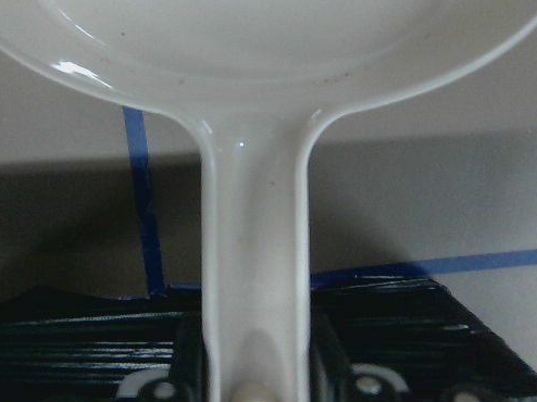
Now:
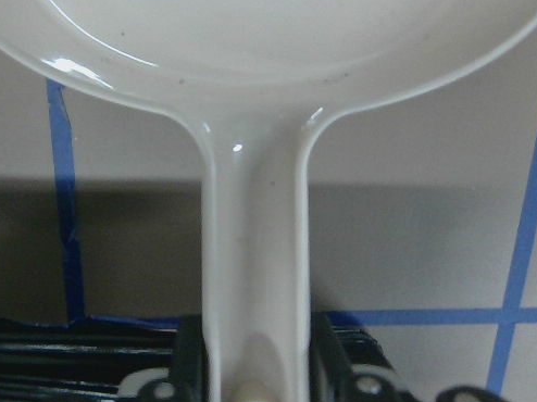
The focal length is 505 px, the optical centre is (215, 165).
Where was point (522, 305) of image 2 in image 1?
out of view
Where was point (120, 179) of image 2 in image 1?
[190, 152]
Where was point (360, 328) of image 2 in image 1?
[428, 277]
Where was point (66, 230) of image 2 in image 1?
[143, 205]
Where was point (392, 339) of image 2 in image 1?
[461, 285]
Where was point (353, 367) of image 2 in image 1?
on the gripper
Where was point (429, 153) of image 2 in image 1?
[486, 101]
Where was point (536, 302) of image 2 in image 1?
out of view
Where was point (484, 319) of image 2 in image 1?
out of view
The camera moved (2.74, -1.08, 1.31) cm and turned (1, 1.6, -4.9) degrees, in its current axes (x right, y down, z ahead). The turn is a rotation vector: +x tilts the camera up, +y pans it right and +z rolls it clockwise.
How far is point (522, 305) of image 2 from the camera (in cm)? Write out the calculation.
Same point in image 1: out of view, so can't triangulate
Depth by eye ≈ 27.3 cm
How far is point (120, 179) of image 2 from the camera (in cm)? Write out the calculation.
Same point in image 1: (190, 152)
Lens distortion: small
Corrected for the turn = (190, 152) rotated by (-1, -1.6, 4.9) degrees = (177, 158)
Disparity in x = 177 − 120 = 57 px
Pixels from centre = 177 − 215 = -38 px
Depth = (focal length × move right − pixels from centre × move ahead) / disparity = (505 × 2.74 − (-38) × 1.31) / 57 = (1383.7 − (-49.78)) / 57 = 1433.48 / 57 = 25.1 cm
